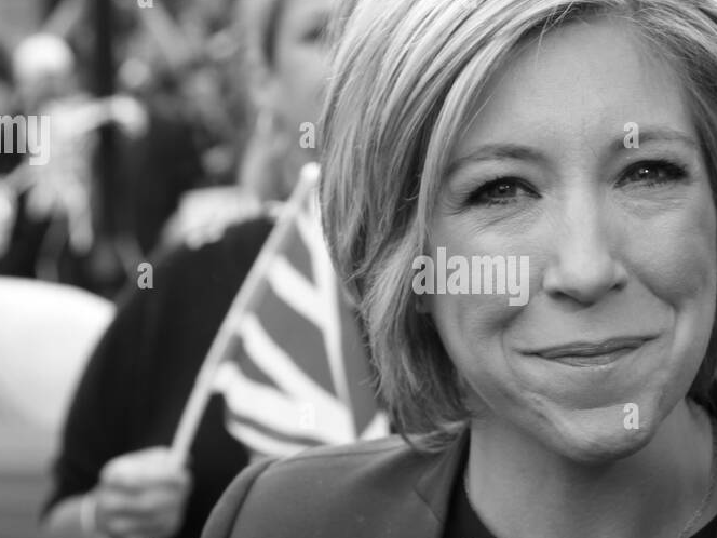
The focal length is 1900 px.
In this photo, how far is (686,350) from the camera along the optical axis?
149 cm

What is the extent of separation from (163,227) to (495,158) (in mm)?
7393

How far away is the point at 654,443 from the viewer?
5.28 ft

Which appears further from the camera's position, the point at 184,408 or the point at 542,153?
the point at 184,408

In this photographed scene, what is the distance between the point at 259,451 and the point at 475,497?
2.90ft

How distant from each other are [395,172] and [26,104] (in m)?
8.33

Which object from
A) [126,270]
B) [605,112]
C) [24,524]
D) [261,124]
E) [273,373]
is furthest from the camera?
[126,270]

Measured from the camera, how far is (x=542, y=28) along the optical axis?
4.94ft

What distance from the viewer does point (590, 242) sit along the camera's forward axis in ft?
4.77

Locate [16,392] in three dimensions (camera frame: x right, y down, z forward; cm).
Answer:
(-63, 23, 352)

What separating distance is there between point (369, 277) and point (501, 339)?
202mm

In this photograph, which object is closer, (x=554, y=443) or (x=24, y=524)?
(x=554, y=443)

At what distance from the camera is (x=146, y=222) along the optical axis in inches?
350

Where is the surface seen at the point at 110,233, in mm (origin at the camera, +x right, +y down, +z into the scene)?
(-740, -104, 5747)

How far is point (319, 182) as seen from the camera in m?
1.74

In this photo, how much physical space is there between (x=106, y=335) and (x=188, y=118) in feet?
26.6

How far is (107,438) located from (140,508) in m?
0.25

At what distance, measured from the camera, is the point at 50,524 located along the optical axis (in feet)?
9.46

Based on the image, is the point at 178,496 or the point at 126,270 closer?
the point at 178,496

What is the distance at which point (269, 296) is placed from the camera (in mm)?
2580

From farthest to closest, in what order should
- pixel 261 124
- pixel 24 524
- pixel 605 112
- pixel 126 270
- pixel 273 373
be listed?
1. pixel 126 270
2. pixel 24 524
3. pixel 261 124
4. pixel 273 373
5. pixel 605 112

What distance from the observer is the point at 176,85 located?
11372 millimetres

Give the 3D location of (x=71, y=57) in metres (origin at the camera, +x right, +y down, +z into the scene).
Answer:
(-1.56, -1.15, 10.52)
